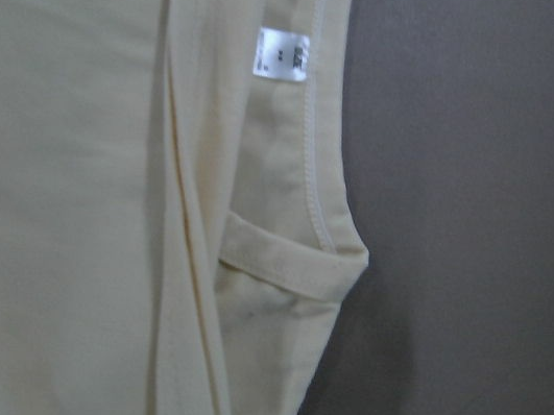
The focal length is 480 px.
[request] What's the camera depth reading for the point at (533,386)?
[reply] ~19.1 cm.
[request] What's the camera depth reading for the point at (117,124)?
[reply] ~18.4 cm.
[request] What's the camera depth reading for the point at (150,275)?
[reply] ~17.6 cm.
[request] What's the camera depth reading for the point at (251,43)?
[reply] ~19.5 cm.
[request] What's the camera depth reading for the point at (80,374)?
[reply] ~16.6 cm.
